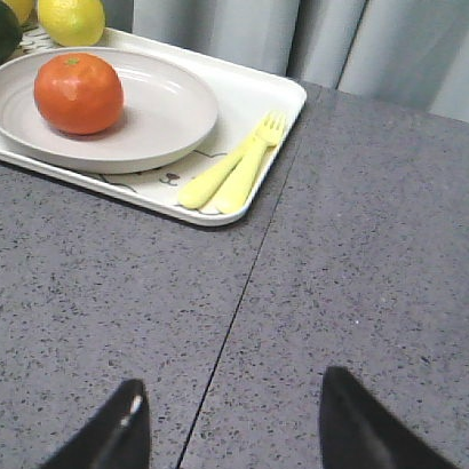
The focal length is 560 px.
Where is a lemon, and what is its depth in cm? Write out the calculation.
Pixel: (71, 22)
Edges: (40, 22), (104, 22)
Apparent size = 104 − 40 = 64 px
Physical size ≈ 6.3 cm
Distance = focal length × physical size ÷ apparent size = 560 × 6.3 ÷ 64 = 55.1 cm
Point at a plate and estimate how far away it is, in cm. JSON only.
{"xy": [171, 108], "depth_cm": 54.6}
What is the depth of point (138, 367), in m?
0.316
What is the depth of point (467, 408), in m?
0.331
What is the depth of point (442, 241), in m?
0.448
